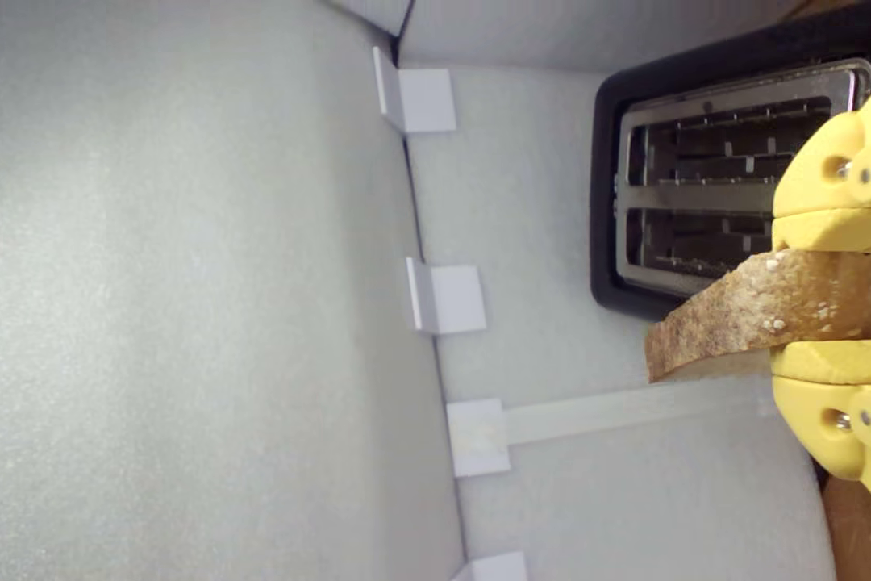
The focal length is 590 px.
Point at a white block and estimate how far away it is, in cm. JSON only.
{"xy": [477, 420], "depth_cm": 65.0}
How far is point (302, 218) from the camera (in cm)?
50.4
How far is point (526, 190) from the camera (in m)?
0.74
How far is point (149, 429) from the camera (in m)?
0.35
